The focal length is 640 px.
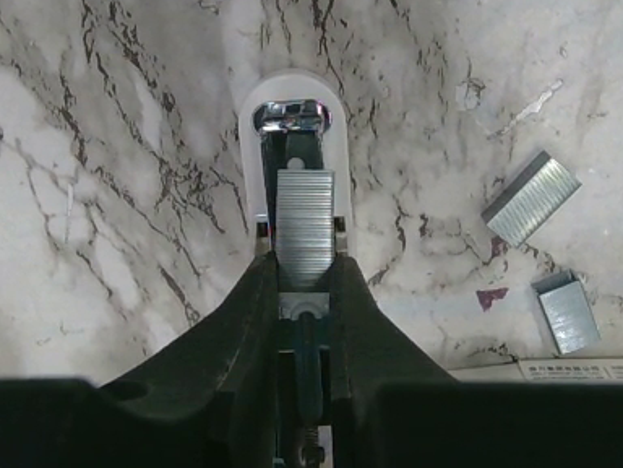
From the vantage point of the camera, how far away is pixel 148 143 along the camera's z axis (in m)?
0.17

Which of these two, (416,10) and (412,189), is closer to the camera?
(416,10)

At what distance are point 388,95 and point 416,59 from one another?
1.1 centimetres

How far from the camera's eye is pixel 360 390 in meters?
0.07

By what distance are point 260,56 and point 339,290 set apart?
7.0 centimetres

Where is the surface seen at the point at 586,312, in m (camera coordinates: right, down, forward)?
(0.081, 0.023, 0.185)

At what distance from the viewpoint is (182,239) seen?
0.18 metres

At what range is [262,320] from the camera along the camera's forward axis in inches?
4.15

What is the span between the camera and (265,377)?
10.7 centimetres

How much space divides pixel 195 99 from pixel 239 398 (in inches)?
4.06

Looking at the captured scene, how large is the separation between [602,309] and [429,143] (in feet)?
0.25

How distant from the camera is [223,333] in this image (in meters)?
0.10

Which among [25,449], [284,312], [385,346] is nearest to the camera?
[25,449]

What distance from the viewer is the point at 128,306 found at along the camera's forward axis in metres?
0.19

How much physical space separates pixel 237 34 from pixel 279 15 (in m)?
0.01

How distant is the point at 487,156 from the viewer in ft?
0.56

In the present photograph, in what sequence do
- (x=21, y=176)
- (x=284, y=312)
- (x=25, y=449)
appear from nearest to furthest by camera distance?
(x=25, y=449) < (x=284, y=312) < (x=21, y=176)

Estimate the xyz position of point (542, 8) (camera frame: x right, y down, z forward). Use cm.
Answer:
(5.8, -5.6, 15.3)

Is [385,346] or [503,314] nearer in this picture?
[385,346]

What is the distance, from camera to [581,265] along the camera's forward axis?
185 millimetres

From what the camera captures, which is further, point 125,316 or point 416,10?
point 125,316

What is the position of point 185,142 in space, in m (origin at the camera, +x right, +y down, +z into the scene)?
(-0.033, -0.025, 0.169)

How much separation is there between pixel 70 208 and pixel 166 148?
33 mm
